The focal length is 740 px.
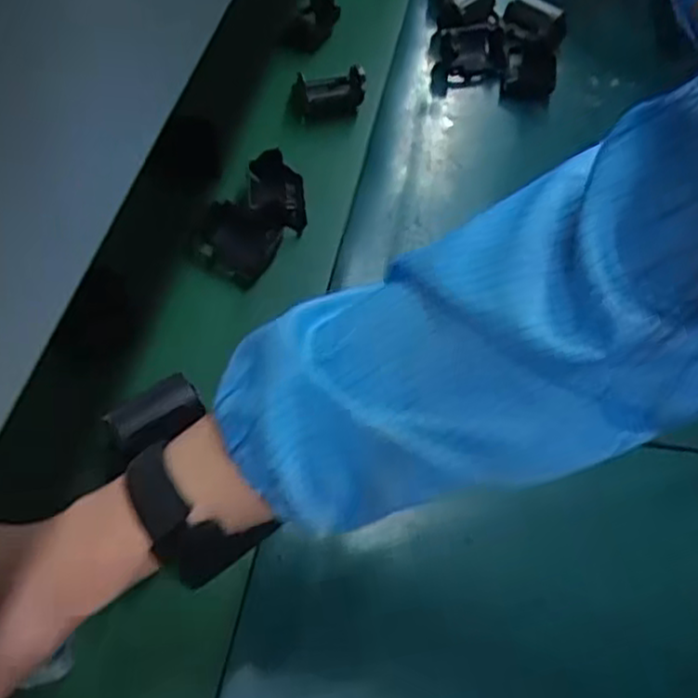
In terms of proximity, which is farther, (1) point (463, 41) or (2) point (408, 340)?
(1) point (463, 41)

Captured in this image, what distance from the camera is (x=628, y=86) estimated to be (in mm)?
869

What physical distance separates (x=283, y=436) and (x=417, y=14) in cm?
70.5

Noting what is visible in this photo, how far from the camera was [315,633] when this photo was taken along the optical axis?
46.0 centimetres

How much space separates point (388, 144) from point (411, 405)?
0.47 meters

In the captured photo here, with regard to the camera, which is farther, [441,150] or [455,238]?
[441,150]

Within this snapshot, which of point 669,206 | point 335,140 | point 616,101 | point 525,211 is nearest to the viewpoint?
point 669,206

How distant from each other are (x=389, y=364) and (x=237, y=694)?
0.23 metres

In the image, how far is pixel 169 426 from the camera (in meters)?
0.51

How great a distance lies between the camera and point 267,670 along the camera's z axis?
43.6 centimetres

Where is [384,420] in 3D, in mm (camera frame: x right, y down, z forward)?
(15, 31, 327)

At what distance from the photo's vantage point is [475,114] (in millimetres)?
785

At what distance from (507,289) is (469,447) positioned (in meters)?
0.07

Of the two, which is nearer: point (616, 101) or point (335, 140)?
point (335, 140)

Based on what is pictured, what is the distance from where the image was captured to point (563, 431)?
31.9 cm

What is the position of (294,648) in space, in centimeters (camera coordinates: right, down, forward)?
(-3.3, 18.1, 44.9)

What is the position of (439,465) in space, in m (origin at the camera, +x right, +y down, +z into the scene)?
(0.040, 0.051, 0.328)

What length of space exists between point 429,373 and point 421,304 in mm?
30

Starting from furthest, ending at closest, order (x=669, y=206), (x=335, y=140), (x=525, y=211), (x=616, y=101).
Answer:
(x=616, y=101)
(x=335, y=140)
(x=525, y=211)
(x=669, y=206)

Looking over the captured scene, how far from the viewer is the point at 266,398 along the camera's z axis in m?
0.33

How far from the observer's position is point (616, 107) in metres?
0.86

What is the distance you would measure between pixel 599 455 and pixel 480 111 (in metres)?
0.55

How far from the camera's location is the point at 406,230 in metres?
0.66
